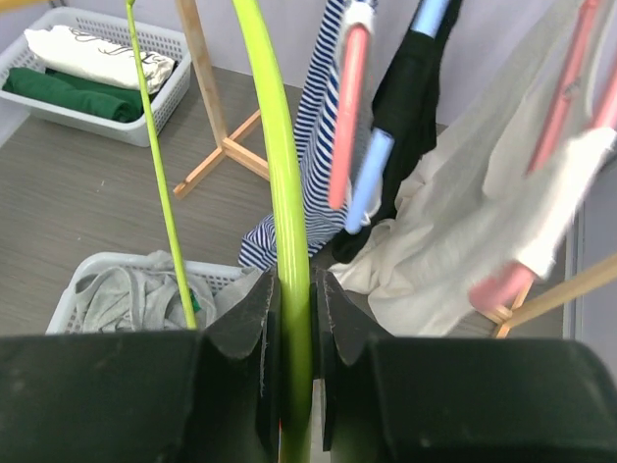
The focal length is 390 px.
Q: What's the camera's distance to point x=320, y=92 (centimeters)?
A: ~55.9 centimetres
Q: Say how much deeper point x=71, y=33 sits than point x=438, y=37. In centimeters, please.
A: ~54.2 centimetres
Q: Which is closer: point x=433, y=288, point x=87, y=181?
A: Point x=433, y=288
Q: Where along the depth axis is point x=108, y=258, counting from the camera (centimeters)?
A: ~54.6 centimetres
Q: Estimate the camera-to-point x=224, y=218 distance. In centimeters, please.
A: ~70.1 centimetres
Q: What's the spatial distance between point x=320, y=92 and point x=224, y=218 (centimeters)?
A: ~28.5 centimetres
